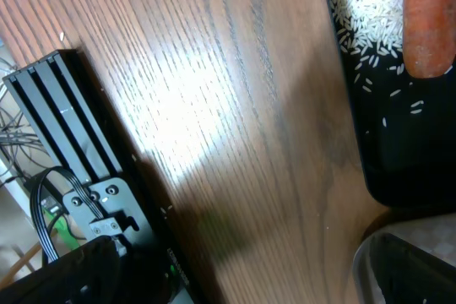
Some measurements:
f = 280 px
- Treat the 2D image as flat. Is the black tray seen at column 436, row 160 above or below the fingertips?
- Above.
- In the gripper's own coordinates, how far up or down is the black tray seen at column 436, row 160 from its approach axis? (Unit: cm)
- Down by 2.5 cm.
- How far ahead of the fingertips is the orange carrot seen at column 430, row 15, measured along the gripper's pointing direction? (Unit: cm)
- Roughly 10.4 cm.
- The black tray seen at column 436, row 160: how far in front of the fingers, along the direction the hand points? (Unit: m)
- Roughly 0.113 m.
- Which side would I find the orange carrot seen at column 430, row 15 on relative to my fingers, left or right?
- Right.
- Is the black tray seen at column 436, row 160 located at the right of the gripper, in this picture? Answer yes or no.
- Yes.
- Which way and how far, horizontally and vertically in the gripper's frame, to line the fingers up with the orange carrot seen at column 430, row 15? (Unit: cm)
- Right by 10.9 cm, then up by 7.4 cm.
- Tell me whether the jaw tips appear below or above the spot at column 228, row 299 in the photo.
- Above.
